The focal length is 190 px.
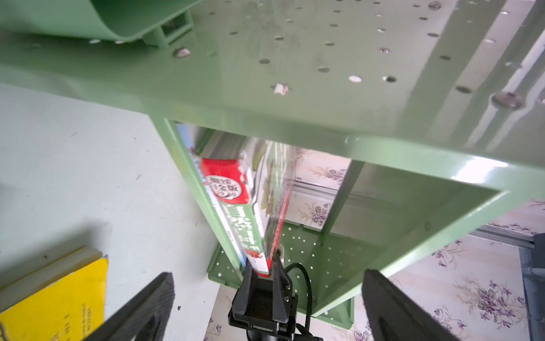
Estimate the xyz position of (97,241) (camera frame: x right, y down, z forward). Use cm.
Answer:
(-18.4, 7.0, 20.3)

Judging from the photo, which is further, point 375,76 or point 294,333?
point 294,333

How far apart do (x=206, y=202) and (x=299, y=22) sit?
139 mm

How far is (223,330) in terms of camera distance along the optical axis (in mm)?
654

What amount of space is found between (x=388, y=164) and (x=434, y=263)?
83.7cm

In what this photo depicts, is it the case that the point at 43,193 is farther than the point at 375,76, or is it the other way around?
the point at 43,193

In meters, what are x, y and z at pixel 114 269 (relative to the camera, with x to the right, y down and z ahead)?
(-0.188, 0.110, 0.230)

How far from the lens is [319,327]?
642mm

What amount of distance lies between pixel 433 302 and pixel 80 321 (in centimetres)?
87.3

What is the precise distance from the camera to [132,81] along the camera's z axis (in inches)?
3.55

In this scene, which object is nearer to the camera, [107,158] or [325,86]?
[325,86]

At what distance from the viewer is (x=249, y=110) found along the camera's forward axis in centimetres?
7.8

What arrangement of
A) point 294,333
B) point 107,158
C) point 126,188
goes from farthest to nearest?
point 294,333
point 126,188
point 107,158

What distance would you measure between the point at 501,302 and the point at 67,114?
1.09m

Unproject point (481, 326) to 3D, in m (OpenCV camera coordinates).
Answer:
(0.639, 0.445, 0.606)

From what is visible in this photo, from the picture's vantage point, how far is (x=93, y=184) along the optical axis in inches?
7.38

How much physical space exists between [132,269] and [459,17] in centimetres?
40.4

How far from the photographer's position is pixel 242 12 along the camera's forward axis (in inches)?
5.64

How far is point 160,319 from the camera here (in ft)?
0.27

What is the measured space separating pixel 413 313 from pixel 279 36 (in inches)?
5.47

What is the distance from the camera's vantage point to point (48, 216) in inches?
6.25

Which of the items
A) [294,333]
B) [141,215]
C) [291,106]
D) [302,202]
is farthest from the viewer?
[302,202]

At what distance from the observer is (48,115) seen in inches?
5.71
